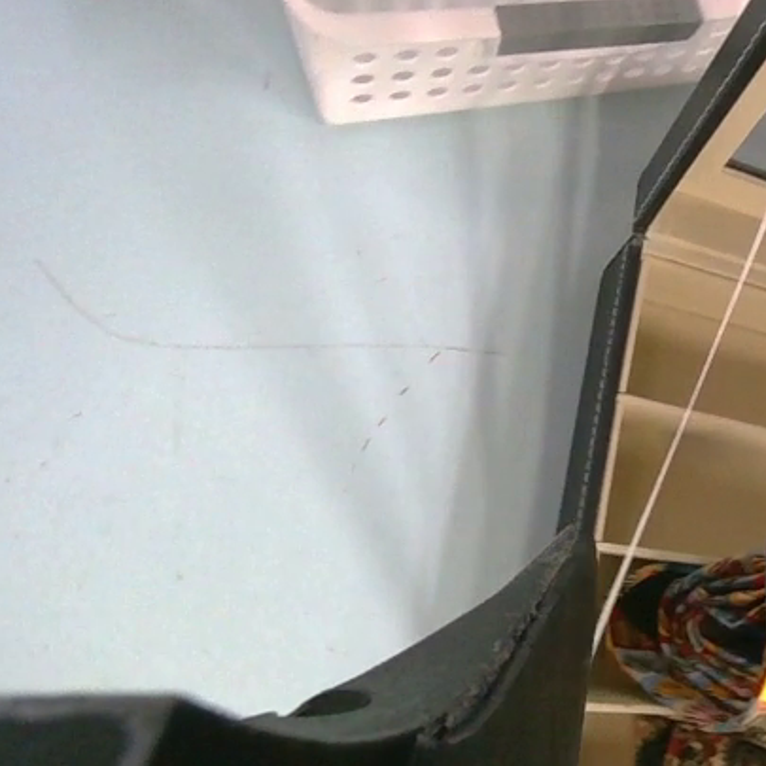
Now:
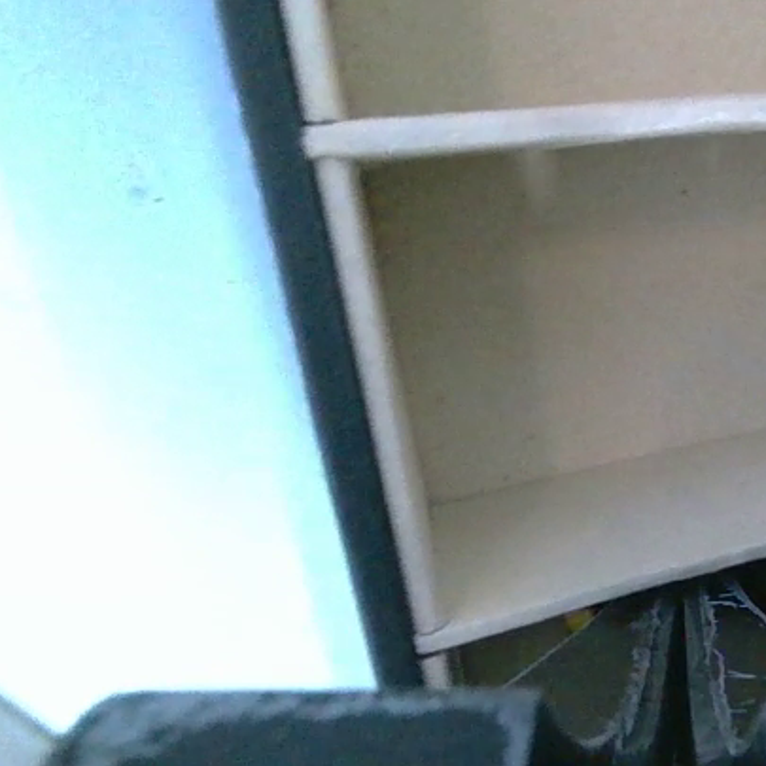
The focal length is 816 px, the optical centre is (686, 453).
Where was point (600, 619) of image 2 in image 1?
on the gripper
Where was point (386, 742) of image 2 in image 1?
on the gripper
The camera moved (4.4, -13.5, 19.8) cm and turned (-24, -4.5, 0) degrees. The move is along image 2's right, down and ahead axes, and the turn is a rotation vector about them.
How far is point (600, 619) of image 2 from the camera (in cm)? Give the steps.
Same point in image 1: it moves with the camera, so can't triangulate
Depth ≈ 10.5 cm
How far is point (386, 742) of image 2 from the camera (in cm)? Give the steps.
Same point in image 1: it moves with the camera, so can't triangulate
Depth ≈ 3.5 cm
